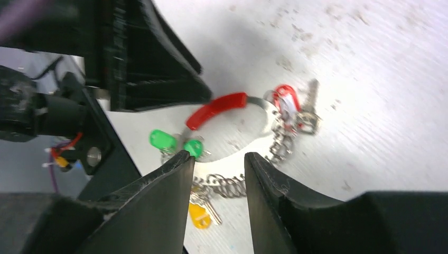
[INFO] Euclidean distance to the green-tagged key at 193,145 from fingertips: 12.9 centimetres.
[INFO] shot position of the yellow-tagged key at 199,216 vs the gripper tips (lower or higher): Lower.
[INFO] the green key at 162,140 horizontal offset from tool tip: 7.3 centimetres left.
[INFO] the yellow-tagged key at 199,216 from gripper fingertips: 14.2 centimetres.
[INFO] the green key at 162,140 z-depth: 29.1 centimetres.
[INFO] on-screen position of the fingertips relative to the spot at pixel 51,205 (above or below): Above.
